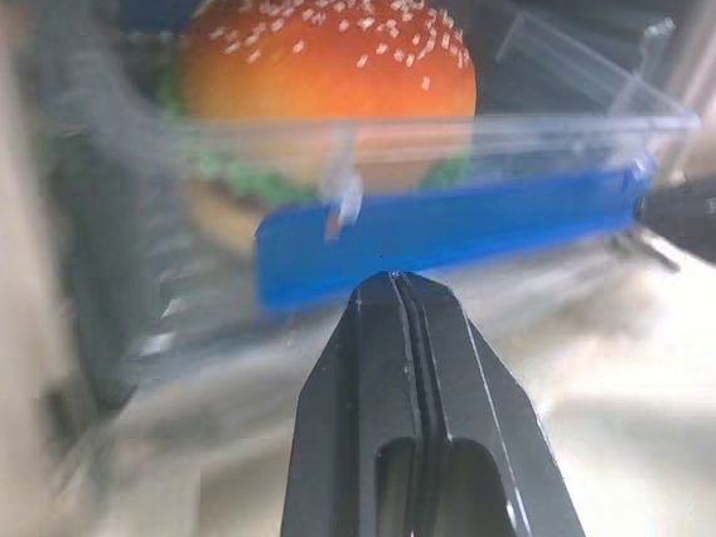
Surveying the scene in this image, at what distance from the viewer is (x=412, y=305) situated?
78 mm

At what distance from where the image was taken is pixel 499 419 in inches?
2.38

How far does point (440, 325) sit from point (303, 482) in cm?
2.9

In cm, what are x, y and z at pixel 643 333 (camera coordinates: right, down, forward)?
(14.8, 3.4, 25.5)

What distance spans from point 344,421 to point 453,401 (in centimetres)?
1.4

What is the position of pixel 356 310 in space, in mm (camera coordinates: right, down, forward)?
(0, 6, 77)

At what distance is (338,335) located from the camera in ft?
0.250

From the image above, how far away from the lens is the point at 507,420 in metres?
0.061

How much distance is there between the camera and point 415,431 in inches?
2.35

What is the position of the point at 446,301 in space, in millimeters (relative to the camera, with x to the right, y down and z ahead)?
(14, 5, 81)

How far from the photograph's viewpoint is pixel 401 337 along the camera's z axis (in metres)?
0.070

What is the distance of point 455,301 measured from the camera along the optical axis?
0.082 meters

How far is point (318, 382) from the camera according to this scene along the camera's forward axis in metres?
0.068

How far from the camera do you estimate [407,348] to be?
6.9 cm
